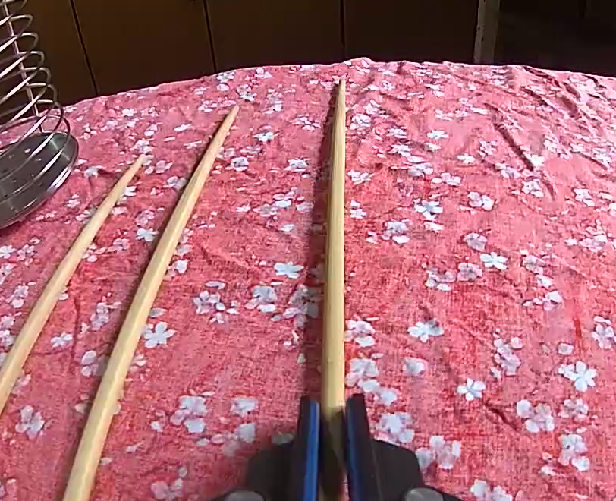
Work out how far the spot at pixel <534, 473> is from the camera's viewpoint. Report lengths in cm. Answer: 10.8 centimetres.
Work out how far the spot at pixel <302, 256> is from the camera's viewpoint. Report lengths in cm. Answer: 17.5 centimetres.
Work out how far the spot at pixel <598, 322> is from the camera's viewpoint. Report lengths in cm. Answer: 14.2 centimetres.
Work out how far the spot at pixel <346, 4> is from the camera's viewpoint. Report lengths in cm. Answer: 119.3 centimetres.
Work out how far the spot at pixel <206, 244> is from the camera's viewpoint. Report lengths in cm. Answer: 18.3 centimetres.
